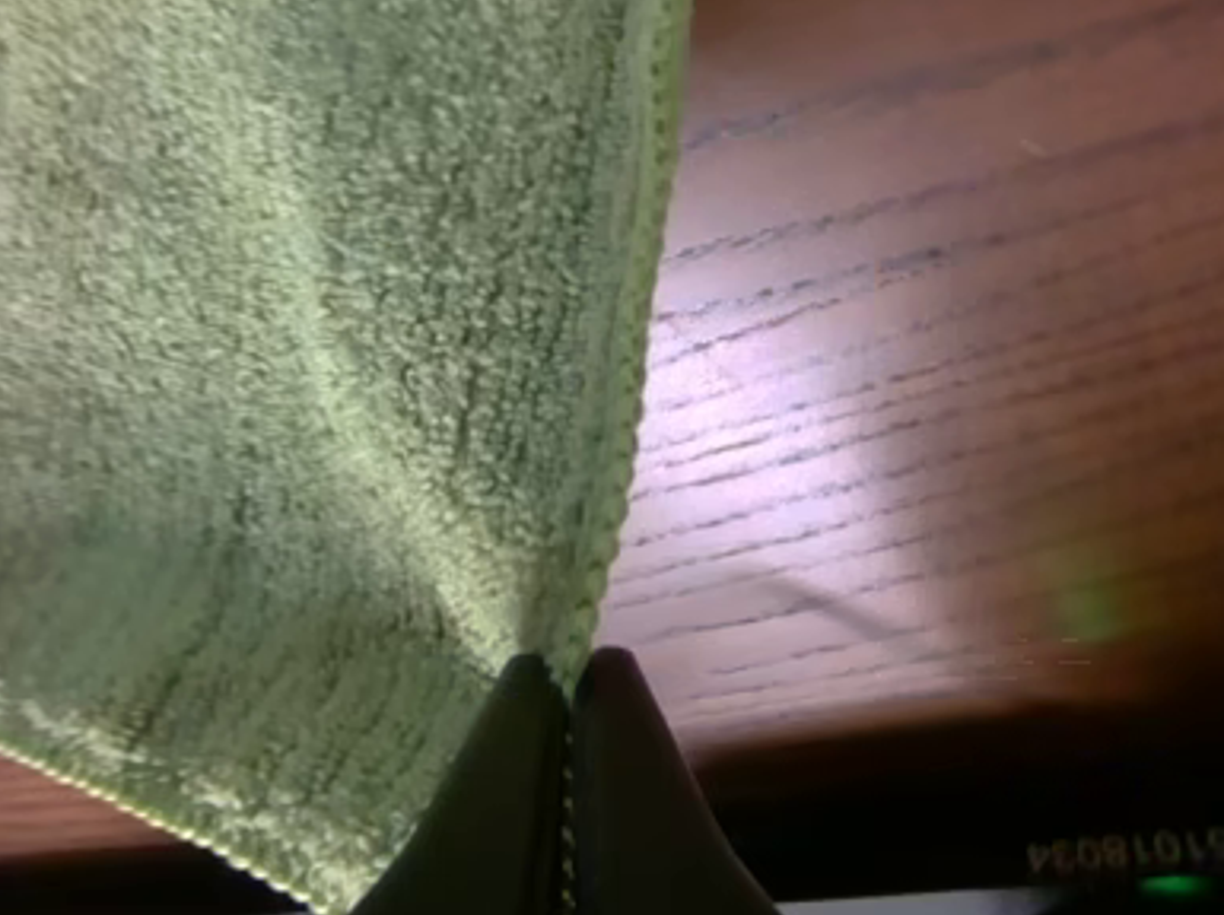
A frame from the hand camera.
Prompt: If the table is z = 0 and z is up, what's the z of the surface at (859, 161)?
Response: Its height is 0.0 centimeters.

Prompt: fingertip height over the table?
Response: The drop is 9.1 centimeters.

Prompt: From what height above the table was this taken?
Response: The camera is at 15.7 centimeters.

